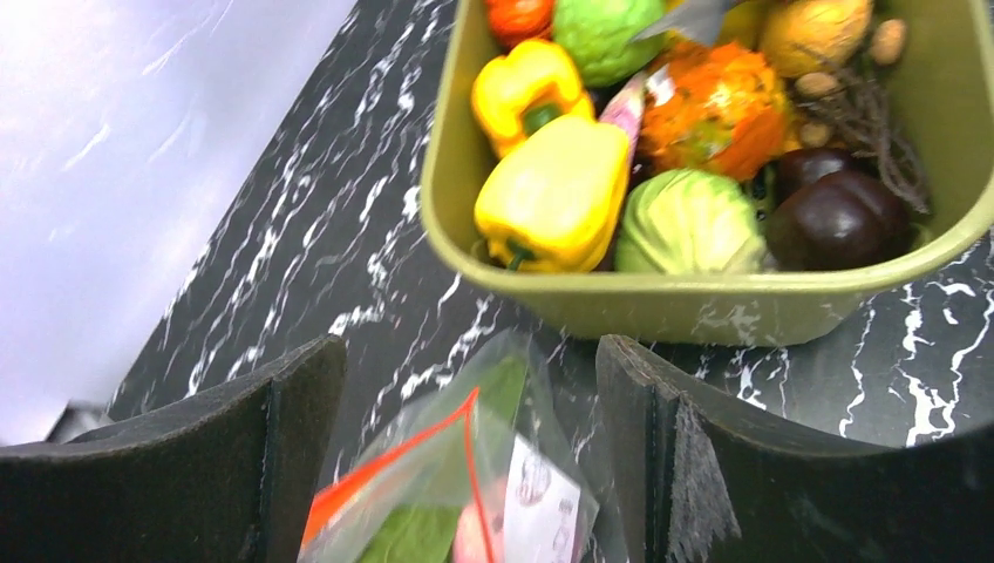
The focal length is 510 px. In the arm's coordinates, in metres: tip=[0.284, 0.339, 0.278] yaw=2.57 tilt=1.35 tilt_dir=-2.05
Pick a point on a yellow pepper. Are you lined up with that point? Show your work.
Yellow pepper: pixel (529, 90)
Going straight down, the gripper lands at: (619, 454)
Offset right in the picture: about -0.002 m
Offset up in the picture: about 0.189 m
Picture right, in the arm's axes = (cos(yaw), sin(yaw)) = (cos(2.57), sin(2.57)) = (-0.841, 0.541)
Picture up, in the arm's axes = (-sin(yaw), cos(yaw)) = (-0.541, -0.841)
Move = offset right * picture right + offset up * picture up = -0.002 * (-0.841, 0.541) + 0.189 * (-0.541, -0.841) = (-0.101, -0.160) m
Target = tip + move = (0.284, 0.339) + (-0.101, -0.160) = (0.183, 0.179) m
Distance to move = sqrt((-0.101)^2 + (-0.160)^2) = 0.189 m
Lined up (within 0.02 m)? 0.189 >= 0.02, so no
